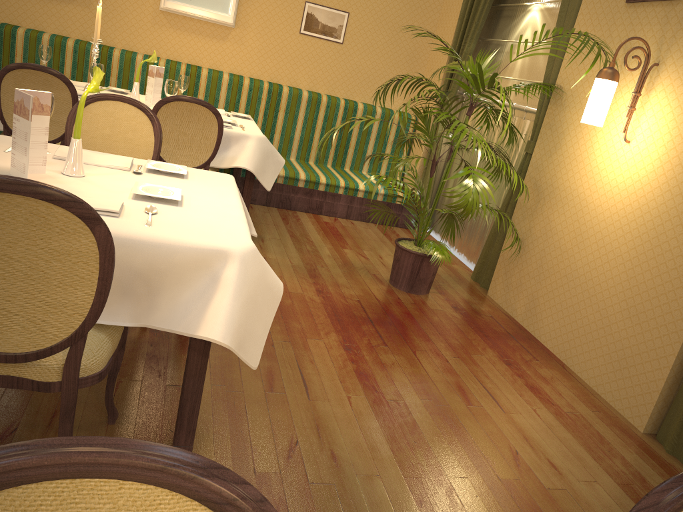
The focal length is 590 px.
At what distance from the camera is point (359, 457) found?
2.17m

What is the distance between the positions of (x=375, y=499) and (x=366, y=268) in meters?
2.42

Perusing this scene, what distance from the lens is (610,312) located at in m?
3.15

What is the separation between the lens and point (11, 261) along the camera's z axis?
1.33 metres

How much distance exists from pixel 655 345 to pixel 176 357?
2.24 metres

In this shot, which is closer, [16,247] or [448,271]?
[16,247]

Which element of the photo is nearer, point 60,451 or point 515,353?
point 60,451

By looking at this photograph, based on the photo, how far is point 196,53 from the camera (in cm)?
549

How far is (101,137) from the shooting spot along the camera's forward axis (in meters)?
2.83

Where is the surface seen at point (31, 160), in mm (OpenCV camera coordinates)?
(-1026, -317, 1959)

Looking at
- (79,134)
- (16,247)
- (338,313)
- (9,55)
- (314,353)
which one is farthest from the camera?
(9,55)

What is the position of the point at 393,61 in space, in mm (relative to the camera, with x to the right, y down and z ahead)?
(519, -1957, 5934)

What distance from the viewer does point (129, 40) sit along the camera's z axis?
5.33 metres

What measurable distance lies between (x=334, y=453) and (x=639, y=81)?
2.44 meters

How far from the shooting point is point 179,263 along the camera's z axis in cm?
169

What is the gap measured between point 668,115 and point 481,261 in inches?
71.4

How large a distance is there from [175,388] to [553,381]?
199 cm

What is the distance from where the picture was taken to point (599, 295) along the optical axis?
324cm

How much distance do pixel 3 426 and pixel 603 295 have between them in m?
2.85

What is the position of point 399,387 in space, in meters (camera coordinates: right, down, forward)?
(0.27, 0.61, 2.73)

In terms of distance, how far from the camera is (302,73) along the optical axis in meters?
5.77

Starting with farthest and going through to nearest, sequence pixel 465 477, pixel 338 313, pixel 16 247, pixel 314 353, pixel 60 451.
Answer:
1. pixel 338 313
2. pixel 314 353
3. pixel 465 477
4. pixel 16 247
5. pixel 60 451

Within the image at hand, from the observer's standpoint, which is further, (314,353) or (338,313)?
(338,313)
